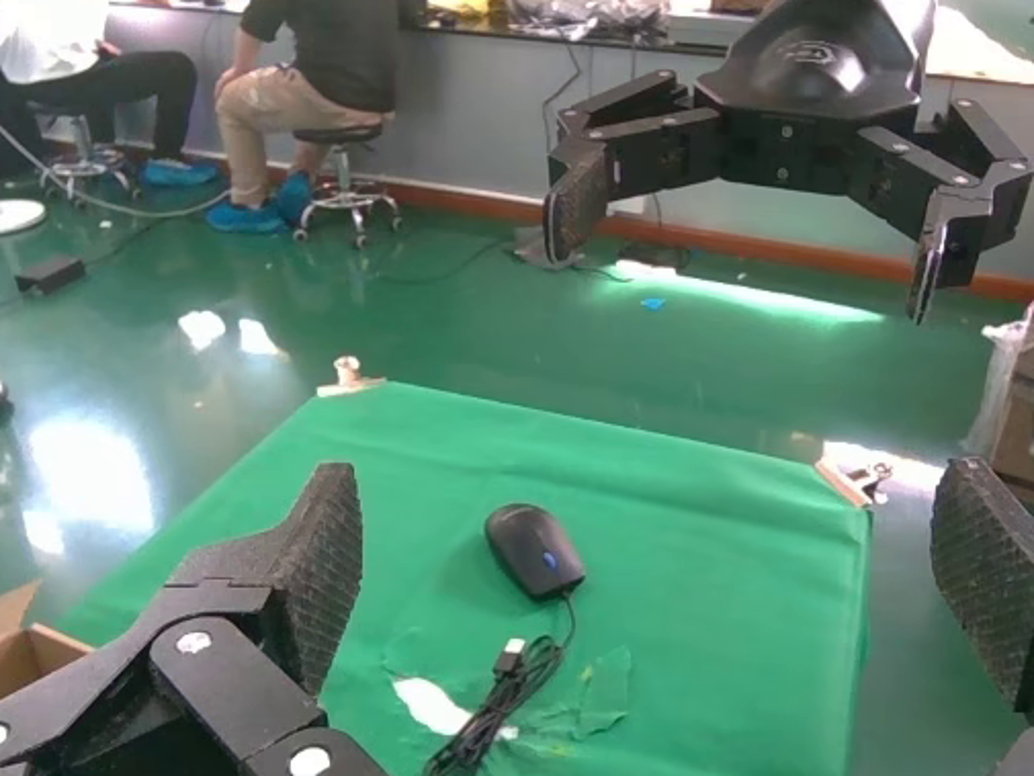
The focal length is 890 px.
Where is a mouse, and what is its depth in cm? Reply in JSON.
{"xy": [537, 545], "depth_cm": 70.8}
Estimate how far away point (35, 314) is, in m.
2.439
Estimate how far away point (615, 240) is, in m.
3.097
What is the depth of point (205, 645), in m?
0.104
